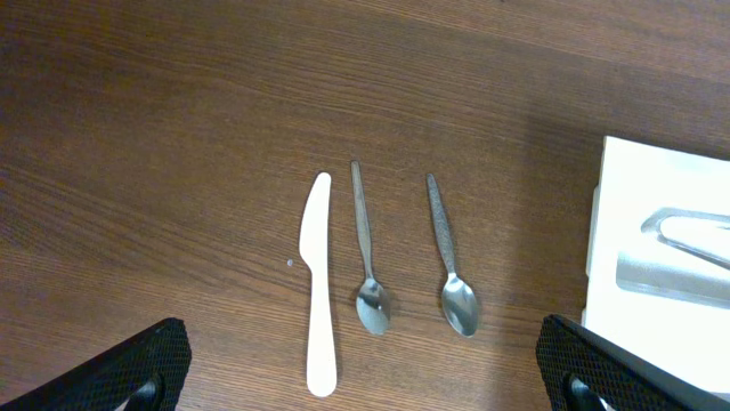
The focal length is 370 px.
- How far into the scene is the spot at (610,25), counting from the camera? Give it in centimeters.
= 35.7
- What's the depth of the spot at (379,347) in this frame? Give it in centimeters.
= 29.1
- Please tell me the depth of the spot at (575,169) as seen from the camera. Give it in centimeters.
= 32.7
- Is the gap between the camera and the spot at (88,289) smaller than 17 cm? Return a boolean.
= False
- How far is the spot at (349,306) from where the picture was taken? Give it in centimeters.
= 29.6
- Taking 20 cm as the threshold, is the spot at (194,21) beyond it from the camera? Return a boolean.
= True
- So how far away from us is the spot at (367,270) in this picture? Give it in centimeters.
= 30.1
